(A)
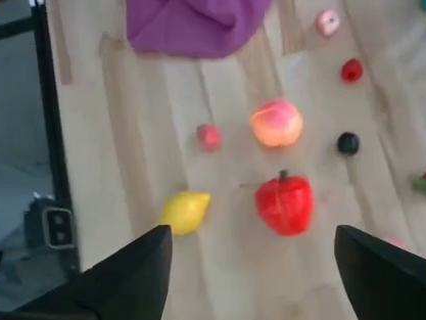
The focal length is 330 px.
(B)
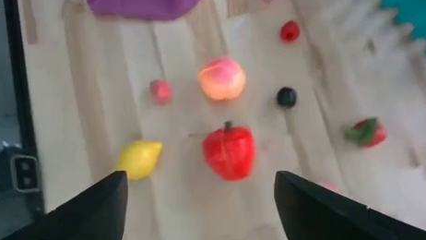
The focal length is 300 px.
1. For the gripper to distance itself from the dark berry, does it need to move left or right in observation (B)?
left
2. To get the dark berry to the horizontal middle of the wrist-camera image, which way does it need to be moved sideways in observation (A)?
left
